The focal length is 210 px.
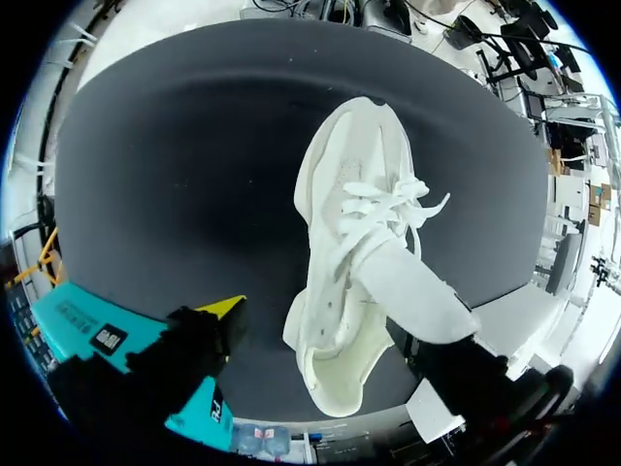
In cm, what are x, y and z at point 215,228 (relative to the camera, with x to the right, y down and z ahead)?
(-10.3, 0.1, 19.4)

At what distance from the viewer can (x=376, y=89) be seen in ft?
0.598

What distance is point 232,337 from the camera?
0.078 meters

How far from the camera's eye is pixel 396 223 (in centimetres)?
12.4

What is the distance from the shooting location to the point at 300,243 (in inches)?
8.23

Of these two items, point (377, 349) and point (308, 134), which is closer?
point (377, 349)

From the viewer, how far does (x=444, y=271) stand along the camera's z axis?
0.246m

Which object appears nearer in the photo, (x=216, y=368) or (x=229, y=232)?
(x=216, y=368)

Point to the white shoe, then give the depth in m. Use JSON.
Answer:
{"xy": [354, 243], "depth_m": 0.104}

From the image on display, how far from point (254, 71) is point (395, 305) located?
0.236 metres

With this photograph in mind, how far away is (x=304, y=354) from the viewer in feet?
0.471

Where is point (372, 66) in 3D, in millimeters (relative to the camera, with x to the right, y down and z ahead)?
(66, -187, 175)

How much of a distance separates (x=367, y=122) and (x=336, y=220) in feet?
0.258

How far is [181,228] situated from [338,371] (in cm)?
22.2

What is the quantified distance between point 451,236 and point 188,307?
0.361 metres

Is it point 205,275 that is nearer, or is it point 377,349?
point 377,349

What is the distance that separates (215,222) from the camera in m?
0.193

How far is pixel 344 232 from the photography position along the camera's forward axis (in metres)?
0.110
